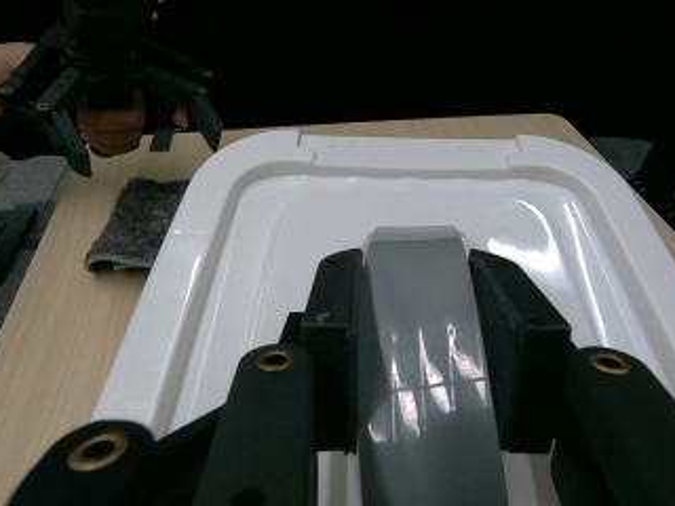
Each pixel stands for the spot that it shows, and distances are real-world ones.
Operator: Tell me how far it is between point <144, 180> and point <623, 378>. Reply in plain English.
Robot: Point <623, 378> lies at a distance from point <144, 180> of about 459 mm.
Operator: depth of point <258, 372>
Reply in plain English.
Robot: The estimated depth of point <258, 372> from the camera is 66 mm.
Operator: What's farther from the viewpoint: point <325, 363> or point <30, 203>? Reply in plain English.
Robot: Between point <325, 363> and point <30, 203>, the one lying at greater depth is point <30, 203>.
Operator: What depth does the camera see point <83, 171> at? Reply in plain English.
Robot: Point <83, 171> sits 311 mm from the camera.
Operator: How far is point <260, 144> from where the picture was taken? Reply in plain English.
Robot: Along the camera's viewing axis, point <260, 144> is 188 mm out.
Operator: In terms of distance from the camera, does point <623, 378> exceed point <144, 180>? Write 1 for yes and 0 for no.
Robot: 0
